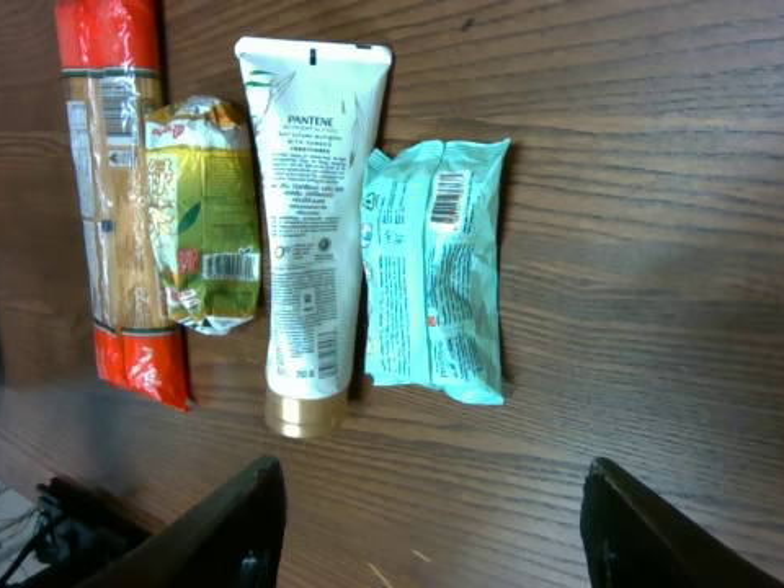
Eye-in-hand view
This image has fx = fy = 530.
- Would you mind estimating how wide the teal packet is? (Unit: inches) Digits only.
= 2.6
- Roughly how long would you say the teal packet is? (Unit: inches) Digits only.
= 4.7
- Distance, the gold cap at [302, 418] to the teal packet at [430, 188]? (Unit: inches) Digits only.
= 5.7
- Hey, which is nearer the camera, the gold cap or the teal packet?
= teal packet
